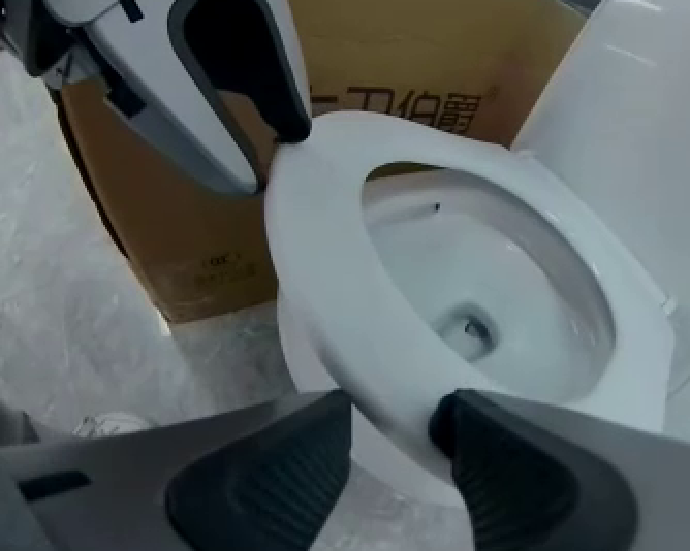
What depth does the camera see the spot at <292, 178> at (millimetres)?
Answer: 144 millimetres.
Where along the depth axis is the spot at <341, 514>, counting from the camera (millimetres)?
Answer: 471 millimetres.
between the spot at <182, 275> and the spot at <583, 236> which is further from camera
Answer: The spot at <182, 275>.
Is the spot at <494, 405> or is the spot at <191, 248> the farther one from the camera?
Answer: The spot at <191, 248>.
Can you measure the spot at <494, 405> to the spot at <583, 236> (millimetres)?
Answer: 371 millimetres.
Tell me the distance from the camera to the spot at <558, 104>. Answer in millimetres.
Answer: 329 millimetres.
